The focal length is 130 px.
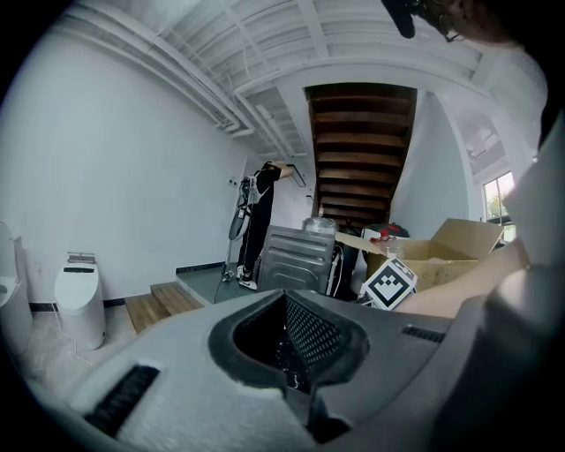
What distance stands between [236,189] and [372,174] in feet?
7.605

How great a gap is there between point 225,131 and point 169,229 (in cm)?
173.0

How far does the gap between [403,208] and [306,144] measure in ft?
6.257

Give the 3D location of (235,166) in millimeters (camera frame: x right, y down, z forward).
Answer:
(-858, -1074, 2245)

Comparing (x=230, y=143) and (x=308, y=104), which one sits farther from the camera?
(x=230, y=143)

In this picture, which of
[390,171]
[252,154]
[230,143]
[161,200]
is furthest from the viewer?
[252,154]

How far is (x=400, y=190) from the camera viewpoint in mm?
1776

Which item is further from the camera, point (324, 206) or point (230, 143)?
point (324, 206)

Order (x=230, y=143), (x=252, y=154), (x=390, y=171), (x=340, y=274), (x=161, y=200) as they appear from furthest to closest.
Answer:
(x=252, y=154) > (x=230, y=143) > (x=390, y=171) > (x=161, y=200) > (x=340, y=274)

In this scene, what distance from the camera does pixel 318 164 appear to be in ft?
6.360

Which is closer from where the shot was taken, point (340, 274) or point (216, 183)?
point (340, 274)

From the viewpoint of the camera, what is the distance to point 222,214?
2.158m

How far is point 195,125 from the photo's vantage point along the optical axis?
4.523 feet

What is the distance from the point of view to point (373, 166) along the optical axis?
1628 mm

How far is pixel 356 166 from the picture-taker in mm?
1771

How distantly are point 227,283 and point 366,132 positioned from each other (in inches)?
107.53

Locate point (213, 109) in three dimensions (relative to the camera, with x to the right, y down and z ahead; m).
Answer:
(-0.993, -1.673, 1.426)

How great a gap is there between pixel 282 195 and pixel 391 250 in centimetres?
330.3

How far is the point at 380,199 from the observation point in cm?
206.8

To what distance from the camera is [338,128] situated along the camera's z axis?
1455 millimetres

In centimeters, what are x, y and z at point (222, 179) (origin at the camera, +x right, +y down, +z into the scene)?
(-99.3, -75.1, 202.6)

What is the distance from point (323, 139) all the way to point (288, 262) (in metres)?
1.685

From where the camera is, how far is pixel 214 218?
2020mm
